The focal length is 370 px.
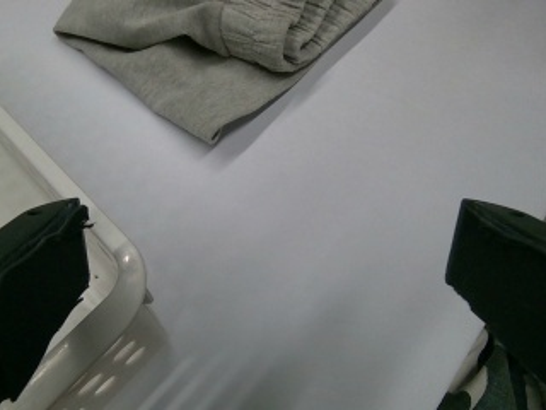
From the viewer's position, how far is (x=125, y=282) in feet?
0.297

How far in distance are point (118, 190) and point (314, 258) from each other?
11.4 cm

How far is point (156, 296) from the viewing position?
172 mm

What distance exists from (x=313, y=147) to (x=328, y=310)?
0.094m

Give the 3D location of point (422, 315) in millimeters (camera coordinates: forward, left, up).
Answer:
(173, -67, -50)

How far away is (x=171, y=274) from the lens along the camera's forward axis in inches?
7.03

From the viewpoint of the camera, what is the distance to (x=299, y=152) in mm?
218

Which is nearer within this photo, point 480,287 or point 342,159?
point 480,287

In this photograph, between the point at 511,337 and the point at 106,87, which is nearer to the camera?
the point at 511,337

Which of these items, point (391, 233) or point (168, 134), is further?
point (168, 134)

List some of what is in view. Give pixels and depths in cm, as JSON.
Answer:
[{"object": "garment", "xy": [219, 52], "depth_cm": 23.4}]

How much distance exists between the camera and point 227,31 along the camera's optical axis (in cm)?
21.9

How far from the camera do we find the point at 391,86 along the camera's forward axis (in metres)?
0.247

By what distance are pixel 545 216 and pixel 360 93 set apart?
0.121m

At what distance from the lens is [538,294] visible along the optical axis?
0.236 feet

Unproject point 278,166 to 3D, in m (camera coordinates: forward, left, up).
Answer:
(0.212, -0.003, 0.022)

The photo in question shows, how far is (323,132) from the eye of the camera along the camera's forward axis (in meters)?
0.226

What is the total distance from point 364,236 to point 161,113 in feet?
0.465
